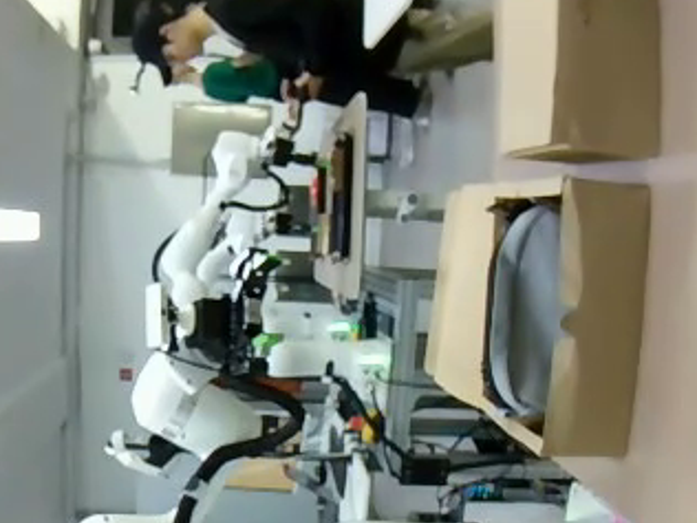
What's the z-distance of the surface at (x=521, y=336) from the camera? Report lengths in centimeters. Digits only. 76.5
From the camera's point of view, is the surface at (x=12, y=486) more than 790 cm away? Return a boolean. false
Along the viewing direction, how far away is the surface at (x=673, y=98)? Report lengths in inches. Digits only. 25.0
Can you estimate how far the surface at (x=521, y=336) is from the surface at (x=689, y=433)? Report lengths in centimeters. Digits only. 21.2
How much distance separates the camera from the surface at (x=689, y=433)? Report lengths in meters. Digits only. 0.590
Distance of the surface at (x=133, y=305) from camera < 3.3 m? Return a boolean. false
